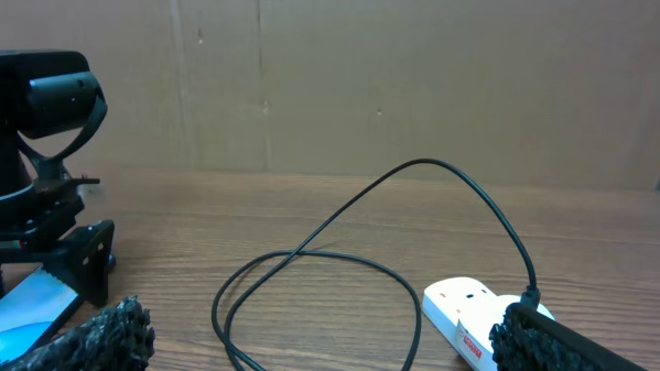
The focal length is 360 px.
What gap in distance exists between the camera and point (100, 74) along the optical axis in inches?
23.97

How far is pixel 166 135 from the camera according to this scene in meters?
0.644

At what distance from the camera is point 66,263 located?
0.923 feet

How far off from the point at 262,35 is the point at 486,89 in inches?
14.18

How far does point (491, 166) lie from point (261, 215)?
0.394m

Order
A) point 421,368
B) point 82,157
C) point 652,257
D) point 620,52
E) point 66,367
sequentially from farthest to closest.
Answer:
point 82,157, point 620,52, point 652,257, point 421,368, point 66,367

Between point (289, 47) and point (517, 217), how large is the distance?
426 millimetres

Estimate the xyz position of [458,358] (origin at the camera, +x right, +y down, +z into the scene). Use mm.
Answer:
(108, 145, 296)

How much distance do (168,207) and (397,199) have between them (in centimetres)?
34.4

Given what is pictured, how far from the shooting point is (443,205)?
21.22 inches

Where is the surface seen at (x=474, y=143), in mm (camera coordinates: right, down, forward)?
(241, -70, 597)

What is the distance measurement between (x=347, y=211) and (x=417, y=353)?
247mm

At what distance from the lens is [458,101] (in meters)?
0.572

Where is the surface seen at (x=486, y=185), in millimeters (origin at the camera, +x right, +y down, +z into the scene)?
(265, 0, 603)

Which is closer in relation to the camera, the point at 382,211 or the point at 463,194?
the point at 382,211

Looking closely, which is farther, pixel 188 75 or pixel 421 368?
pixel 188 75

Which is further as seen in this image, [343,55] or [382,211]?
[343,55]

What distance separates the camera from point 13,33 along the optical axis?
594 millimetres

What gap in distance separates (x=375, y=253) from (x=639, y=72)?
1.587 ft

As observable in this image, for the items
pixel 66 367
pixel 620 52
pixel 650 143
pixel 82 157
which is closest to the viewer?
pixel 66 367

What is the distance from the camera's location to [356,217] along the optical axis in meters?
0.503

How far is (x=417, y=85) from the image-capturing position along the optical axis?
56.8 centimetres

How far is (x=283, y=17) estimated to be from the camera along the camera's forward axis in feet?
1.791
